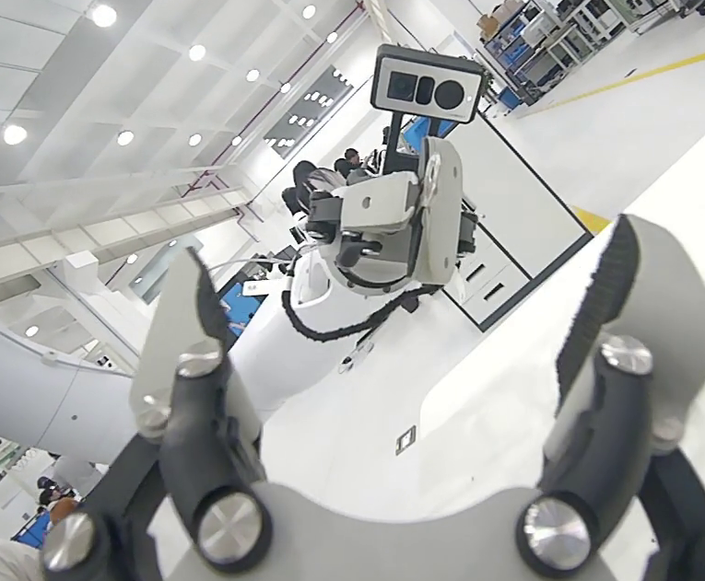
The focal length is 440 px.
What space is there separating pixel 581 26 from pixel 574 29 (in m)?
0.09

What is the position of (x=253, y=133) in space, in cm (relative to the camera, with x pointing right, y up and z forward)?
(-131.6, 210.3, 574.7)

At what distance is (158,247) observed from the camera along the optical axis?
229.65 inches

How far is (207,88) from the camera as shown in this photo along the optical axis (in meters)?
5.17

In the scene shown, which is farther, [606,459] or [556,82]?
[556,82]

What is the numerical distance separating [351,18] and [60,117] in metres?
3.74

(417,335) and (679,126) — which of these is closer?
(679,126)

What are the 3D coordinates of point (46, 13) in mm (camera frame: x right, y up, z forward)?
(-2223, 1982, 2914)

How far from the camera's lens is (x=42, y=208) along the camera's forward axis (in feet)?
15.09

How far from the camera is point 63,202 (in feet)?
15.65

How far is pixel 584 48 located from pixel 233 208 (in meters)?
4.91

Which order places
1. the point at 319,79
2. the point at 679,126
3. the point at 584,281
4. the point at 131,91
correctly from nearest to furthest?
the point at 584,281 → the point at 679,126 → the point at 131,91 → the point at 319,79

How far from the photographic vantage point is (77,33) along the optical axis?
330.5 centimetres

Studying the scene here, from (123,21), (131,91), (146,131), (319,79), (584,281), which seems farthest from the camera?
(319,79)

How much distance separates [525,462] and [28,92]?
4499 millimetres

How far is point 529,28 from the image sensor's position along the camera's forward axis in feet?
16.08

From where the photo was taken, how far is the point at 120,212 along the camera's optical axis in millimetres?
5673

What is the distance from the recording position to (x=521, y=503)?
64 mm

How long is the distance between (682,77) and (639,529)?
3478 millimetres

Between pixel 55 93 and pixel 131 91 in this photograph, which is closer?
pixel 55 93

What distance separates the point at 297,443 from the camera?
3.41 m

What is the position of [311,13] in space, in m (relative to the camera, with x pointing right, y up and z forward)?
(-0.543, 3.599, 5.304)

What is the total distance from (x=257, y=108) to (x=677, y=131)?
4953 mm
